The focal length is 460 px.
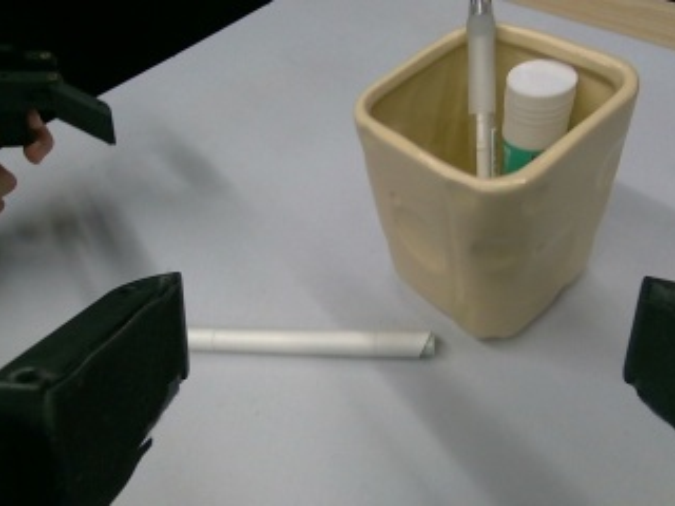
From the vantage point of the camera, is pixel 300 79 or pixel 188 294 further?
pixel 300 79

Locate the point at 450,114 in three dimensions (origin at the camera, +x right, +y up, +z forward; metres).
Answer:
(0.054, 0.066, 0.217)

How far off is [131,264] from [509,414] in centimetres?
25.8

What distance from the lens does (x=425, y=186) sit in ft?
0.512

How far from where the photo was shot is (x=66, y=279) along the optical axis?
13.02 inches

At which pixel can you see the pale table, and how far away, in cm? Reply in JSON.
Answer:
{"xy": [260, 159], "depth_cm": 35.7}

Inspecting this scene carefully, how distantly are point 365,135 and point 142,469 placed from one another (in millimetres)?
192

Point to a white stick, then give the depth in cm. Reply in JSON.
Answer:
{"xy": [309, 344], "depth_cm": 23.4}

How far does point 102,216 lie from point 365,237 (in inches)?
8.65

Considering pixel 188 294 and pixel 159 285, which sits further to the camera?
pixel 188 294

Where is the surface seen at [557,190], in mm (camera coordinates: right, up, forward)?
(73, 21, 148)

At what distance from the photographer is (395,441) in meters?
0.203

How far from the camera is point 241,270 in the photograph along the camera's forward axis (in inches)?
11.43

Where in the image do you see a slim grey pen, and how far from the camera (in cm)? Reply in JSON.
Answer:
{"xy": [481, 87], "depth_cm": 18.6}

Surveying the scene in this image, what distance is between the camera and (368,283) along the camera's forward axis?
0.848 ft

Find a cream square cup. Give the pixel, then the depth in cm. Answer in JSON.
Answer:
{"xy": [503, 201], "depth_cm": 13.7}

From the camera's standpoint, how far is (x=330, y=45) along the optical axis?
1.448 feet

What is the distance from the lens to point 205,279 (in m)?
0.294

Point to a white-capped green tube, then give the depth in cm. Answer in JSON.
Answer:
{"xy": [532, 110], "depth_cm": 16.8}

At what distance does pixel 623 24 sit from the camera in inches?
15.08

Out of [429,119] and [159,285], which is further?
[429,119]

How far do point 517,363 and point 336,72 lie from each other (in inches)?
11.93
